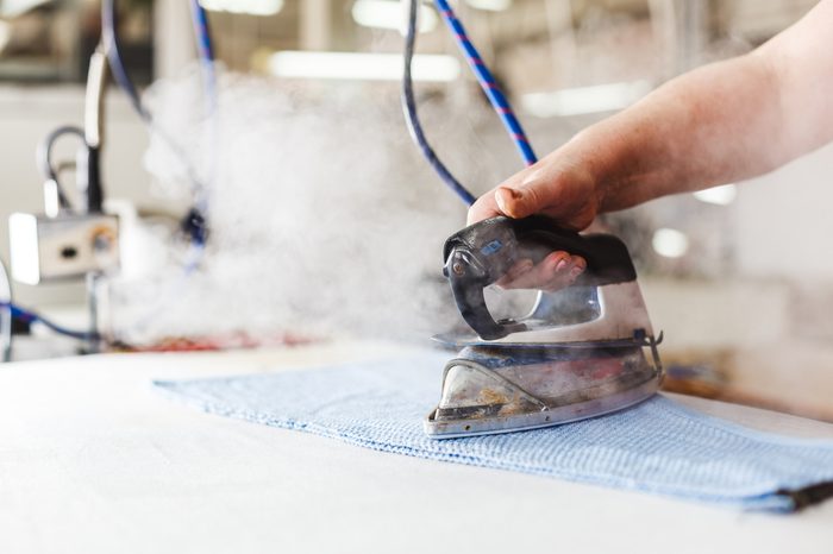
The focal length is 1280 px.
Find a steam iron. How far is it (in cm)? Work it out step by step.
Position in the image: (547, 339)
Edge pixels: (424, 425), (636, 277)
Span in the image = sqrt((636 - 424)**2 + (425 - 277)**2) = 259 px
Actual span ~ 22.1 cm
Depth = focal length * actual span / span in the image = 1280 * 22.1 / 259 = 109.2 cm
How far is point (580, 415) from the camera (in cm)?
110.2
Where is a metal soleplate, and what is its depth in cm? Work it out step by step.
Position in the image: (542, 415)
Edge pixels: (427, 434), (658, 389)
Span in the image = sqrt((658 - 427)**2 + (434 - 389)**2) = 235 px
Actual span ~ 19.9 cm
Depth = focal length * actual span / span in the image = 1280 * 19.9 / 235 = 108.4 cm
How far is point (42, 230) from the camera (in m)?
1.505
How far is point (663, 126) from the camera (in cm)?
121.7
